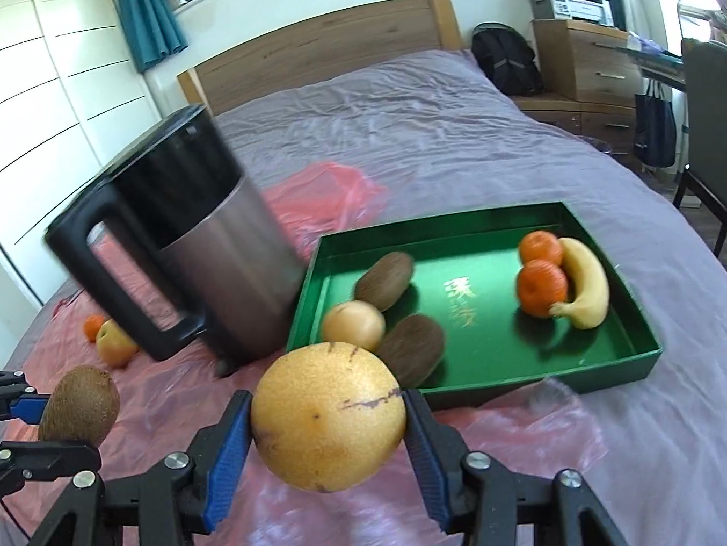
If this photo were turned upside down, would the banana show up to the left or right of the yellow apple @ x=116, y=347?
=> left
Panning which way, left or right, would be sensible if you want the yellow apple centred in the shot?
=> left
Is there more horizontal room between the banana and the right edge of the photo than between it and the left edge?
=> no
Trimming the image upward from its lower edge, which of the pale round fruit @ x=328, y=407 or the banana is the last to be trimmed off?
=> the banana
